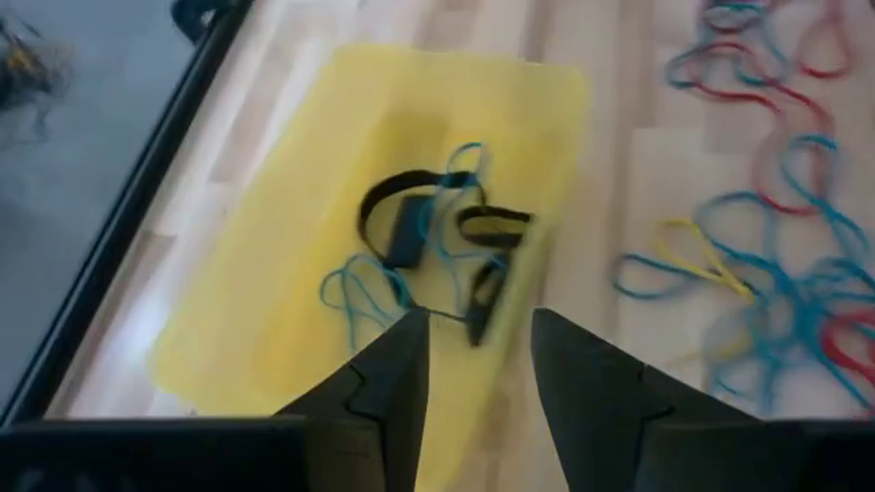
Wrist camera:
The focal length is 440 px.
After a top-bottom mirror of this image, would the black strip @ 49,364 sit in the right or left half? Answer: left
Dragging the black strip @ 49,364 to the right in the image: toward the centre or away from the centre? Answer: toward the centre
